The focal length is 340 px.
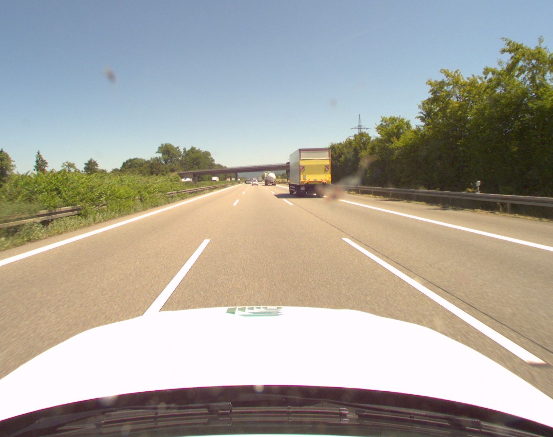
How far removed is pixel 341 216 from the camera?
46.4ft

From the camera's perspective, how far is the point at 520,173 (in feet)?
56.6

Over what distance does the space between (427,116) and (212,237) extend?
23.1 meters

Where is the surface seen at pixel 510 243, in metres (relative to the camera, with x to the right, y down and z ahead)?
(5.10, 0.50, 8.14)

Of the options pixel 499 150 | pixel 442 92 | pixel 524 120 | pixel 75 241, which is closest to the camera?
pixel 75 241

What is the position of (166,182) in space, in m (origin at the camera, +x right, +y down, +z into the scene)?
(-9.27, -3.01, 27.91)

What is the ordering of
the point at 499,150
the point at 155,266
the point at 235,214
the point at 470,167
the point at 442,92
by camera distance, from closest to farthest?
the point at 155,266 < the point at 235,214 < the point at 499,150 < the point at 470,167 < the point at 442,92

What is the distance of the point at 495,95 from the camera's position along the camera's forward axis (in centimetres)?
1798

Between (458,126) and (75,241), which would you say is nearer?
(75,241)

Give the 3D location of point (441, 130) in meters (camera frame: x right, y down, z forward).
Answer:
(11.44, -6.18, 24.58)

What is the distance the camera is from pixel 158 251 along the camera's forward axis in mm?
7286

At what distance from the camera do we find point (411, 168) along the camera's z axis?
28253 mm

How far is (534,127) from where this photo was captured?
1649 cm

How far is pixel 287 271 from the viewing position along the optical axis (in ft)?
19.1

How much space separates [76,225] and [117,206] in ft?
11.6

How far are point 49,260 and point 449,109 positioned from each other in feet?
73.0

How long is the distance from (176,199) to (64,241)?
1669 cm

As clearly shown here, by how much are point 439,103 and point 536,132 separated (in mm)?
8286

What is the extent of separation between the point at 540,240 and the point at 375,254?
14.2 ft

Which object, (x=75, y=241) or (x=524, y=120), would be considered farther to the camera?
(x=524, y=120)

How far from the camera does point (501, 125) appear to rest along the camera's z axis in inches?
678

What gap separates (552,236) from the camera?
9.22 meters

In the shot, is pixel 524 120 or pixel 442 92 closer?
pixel 524 120
